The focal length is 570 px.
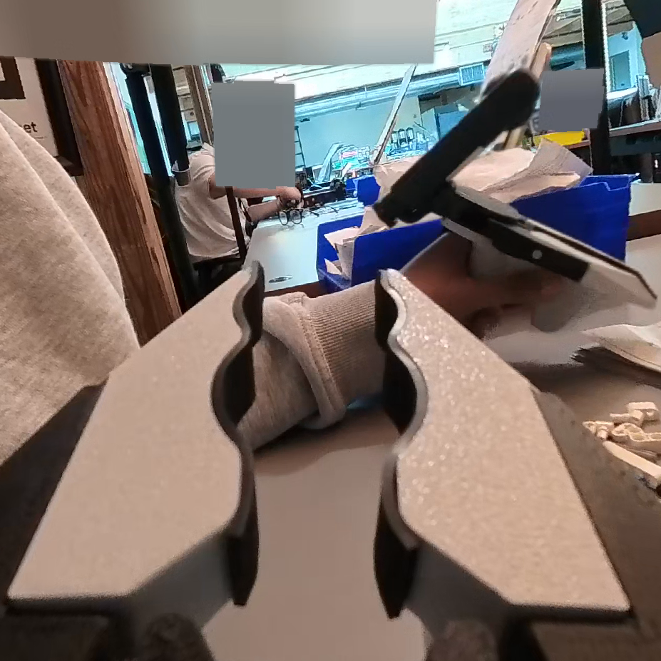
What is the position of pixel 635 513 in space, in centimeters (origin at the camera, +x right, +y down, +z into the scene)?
(3.9, 2.3, 7.4)

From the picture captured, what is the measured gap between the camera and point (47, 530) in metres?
0.07

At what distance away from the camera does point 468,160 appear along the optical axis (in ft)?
1.22

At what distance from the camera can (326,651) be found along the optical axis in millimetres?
210

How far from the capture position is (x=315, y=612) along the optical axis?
0.23 metres

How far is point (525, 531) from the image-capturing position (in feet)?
0.23

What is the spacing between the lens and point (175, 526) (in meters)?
0.07

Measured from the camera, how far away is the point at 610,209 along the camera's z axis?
0.55m

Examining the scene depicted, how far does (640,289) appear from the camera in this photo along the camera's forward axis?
382 millimetres

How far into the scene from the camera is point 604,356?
0.41 meters
